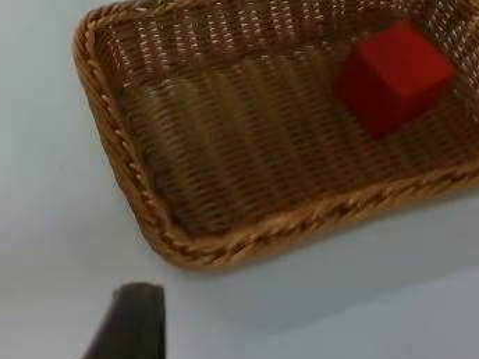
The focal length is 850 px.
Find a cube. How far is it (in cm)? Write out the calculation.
Location: (394, 77)
Edges: (351, 112), (431, 42)
Size in the image = sqrt((431 - 351)^2 + (112 - 42)^2) = 106 px
True size: about 6.9 cm
Depth = focal length * true size / size in the image = 850 * 6.9 / 106 = 55.3 cm
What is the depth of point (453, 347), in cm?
52.1
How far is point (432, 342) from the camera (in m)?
0.521
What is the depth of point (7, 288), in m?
0.511
